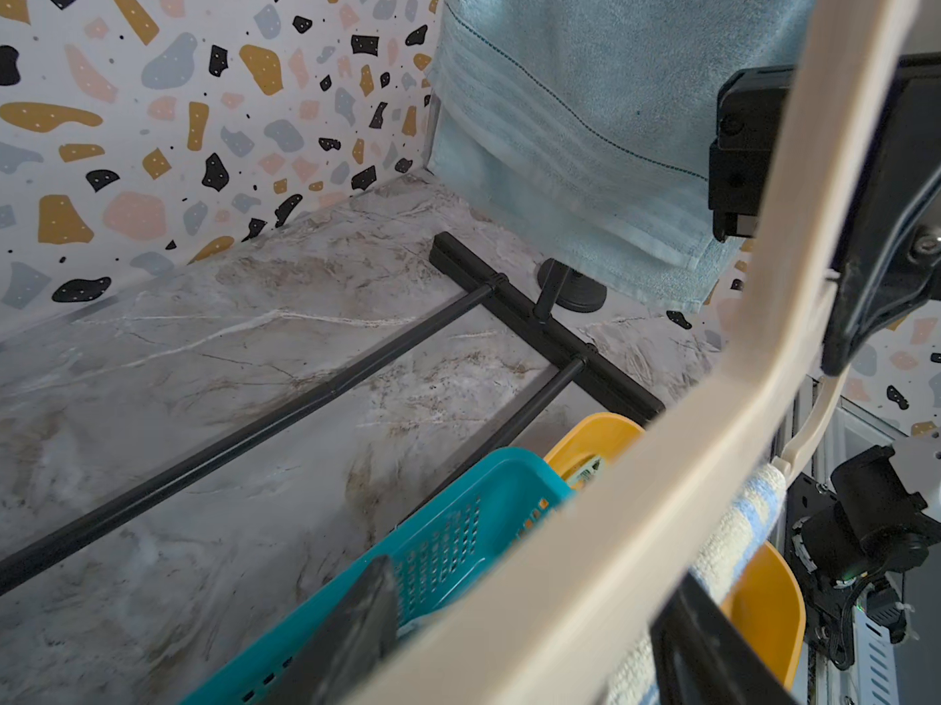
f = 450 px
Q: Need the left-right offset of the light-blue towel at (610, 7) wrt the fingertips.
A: right by 6.1 cm
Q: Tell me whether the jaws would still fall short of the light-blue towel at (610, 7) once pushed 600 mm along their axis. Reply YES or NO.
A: NO
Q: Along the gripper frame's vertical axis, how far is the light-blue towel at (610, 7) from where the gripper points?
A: up by 12.8 cm
